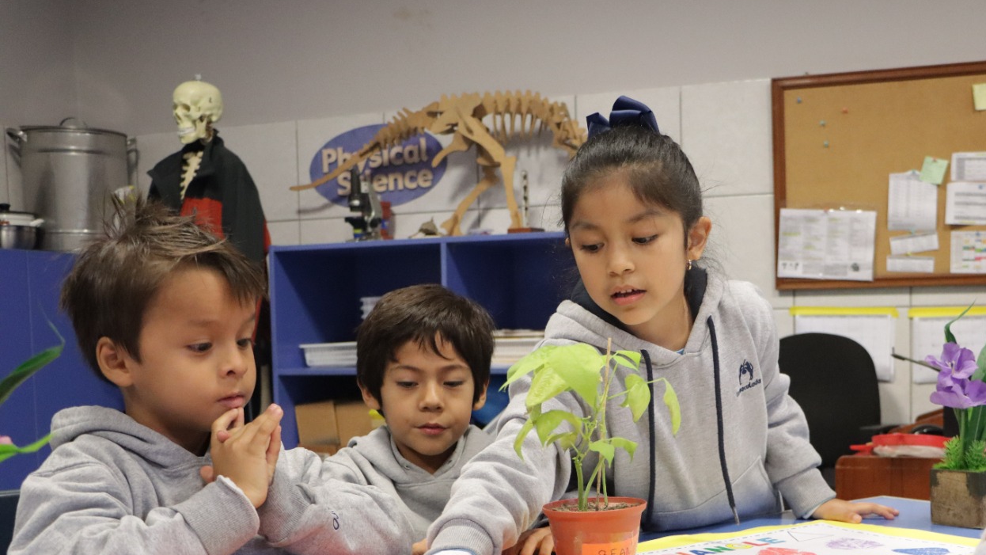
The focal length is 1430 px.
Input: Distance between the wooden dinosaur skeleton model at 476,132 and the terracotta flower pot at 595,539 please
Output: 2.69m
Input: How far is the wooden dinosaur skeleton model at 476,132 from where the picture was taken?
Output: 4.00m
